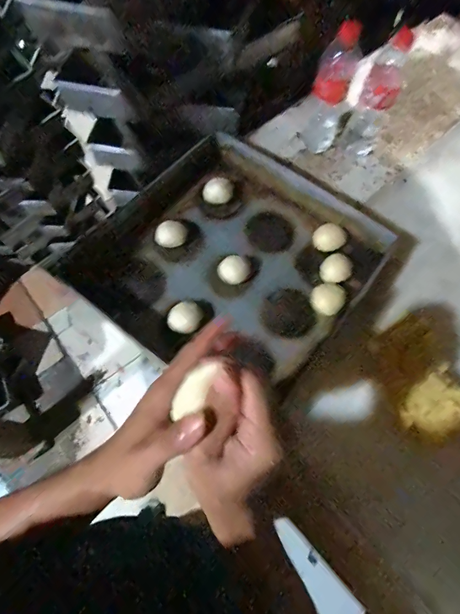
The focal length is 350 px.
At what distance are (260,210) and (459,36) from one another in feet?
2.933

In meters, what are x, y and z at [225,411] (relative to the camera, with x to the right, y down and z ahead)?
(-0.003, 0.071, 0.239)

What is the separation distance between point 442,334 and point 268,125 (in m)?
0.572

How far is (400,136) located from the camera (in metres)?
0.789

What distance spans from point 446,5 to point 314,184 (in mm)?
845

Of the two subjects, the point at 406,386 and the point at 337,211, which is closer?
the point at 406,386

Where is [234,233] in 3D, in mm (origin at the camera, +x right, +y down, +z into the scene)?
(8, -141, 676)

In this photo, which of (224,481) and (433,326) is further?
(433,326)

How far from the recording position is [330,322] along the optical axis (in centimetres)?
58.0

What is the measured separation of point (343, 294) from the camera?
60.4 centimetres

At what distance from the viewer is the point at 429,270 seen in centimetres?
71.5

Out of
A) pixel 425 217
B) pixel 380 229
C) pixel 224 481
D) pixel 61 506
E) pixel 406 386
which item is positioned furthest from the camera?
pixel 425 217

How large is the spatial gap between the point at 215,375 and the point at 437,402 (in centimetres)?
41.3

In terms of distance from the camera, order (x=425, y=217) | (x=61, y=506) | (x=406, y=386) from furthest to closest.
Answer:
(x=425, y=217) → (x=406, y=386) → (x=61, y=506)

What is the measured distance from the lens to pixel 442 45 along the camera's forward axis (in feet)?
3.114

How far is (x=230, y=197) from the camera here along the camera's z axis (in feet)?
2.252

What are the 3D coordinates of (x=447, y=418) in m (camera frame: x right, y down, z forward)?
(0.310, 0.159, 0.500)

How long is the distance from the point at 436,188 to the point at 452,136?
142mm

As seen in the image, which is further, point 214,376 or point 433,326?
point 433,326

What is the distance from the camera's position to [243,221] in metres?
0.684

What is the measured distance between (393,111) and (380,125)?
12.9cm

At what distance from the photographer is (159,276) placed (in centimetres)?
62.9

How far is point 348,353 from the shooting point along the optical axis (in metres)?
0.569
